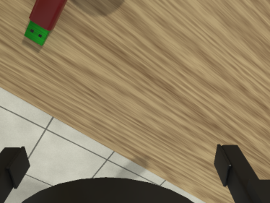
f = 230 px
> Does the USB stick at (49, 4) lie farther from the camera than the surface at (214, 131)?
nope
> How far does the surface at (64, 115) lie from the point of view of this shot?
Somewhere near 17.9 cm.
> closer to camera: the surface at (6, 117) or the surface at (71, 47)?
The surface at (71, 47), I think.
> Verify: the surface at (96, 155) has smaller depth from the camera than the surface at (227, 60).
nope
